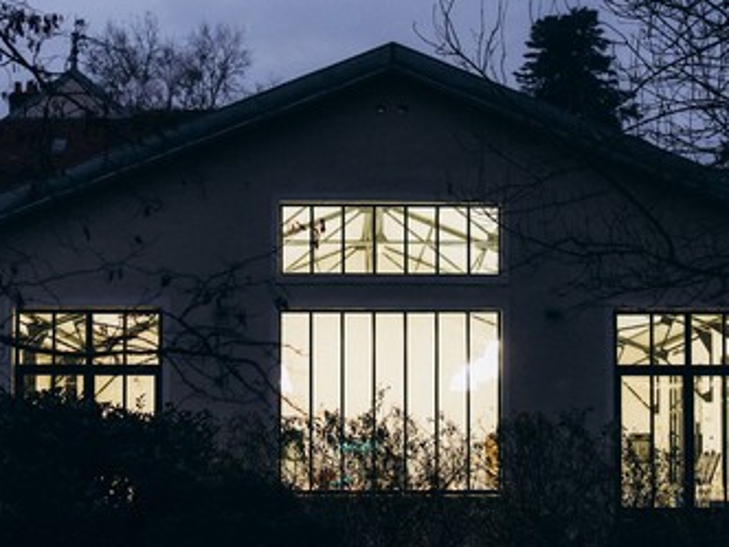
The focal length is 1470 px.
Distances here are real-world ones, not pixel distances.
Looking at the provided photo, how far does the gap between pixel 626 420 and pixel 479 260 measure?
2.36 meters

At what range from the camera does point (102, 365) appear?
15.2 meters

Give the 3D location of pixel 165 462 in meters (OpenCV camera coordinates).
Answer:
(-1.13, 1.07, 8.37)

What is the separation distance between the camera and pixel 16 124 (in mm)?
5665

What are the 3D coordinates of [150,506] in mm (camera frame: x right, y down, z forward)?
(-1204, 1307, 8285)

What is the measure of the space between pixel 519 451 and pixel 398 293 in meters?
4.84

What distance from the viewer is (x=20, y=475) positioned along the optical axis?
7.87 metres

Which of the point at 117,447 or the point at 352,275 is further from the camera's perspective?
the point at 352,275

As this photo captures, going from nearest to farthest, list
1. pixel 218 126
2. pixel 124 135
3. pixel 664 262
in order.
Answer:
pixel 124 135, pixel 664 262, pixel 218 126

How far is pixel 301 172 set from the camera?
1580 centimetres

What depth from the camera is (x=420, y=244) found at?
16.0 meters

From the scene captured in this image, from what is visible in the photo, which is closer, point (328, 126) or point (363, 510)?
point (363, 510)

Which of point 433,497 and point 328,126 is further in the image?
point 328,126

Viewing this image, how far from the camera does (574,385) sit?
52.1 feet

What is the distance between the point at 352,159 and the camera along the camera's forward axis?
15836mm

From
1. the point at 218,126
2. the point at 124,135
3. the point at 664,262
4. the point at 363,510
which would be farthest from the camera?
the point at 218,126

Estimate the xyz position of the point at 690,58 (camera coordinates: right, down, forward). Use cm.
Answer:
(177, -117, 800)

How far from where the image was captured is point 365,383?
16.1 meters

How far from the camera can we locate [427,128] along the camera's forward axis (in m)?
15.9

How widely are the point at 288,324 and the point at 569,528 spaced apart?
5.85 metres

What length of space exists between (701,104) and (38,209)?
346 inches

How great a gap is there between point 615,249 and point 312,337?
7913 millimetres

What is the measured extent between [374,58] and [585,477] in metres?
5.94
